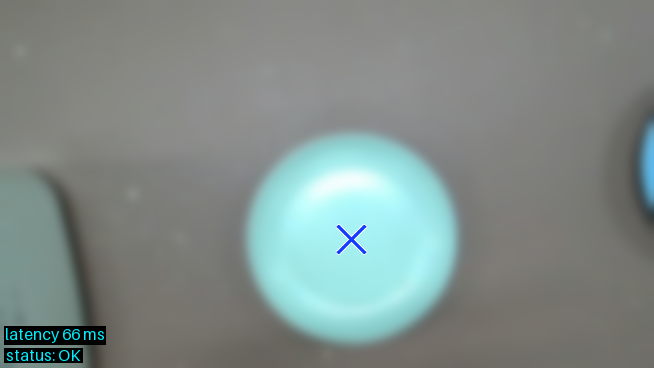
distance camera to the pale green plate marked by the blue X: 21.4 inches
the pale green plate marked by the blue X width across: 7.8 inches
